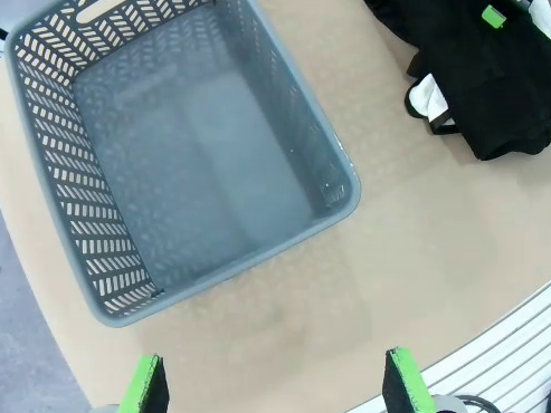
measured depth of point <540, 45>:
0.33 m
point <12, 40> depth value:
0.31 m
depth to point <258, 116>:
0.41 m
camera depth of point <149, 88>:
0.42 m
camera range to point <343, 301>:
0.40 m
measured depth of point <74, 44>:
0.38 m
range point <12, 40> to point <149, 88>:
0.16 m
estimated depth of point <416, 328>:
0.39 m
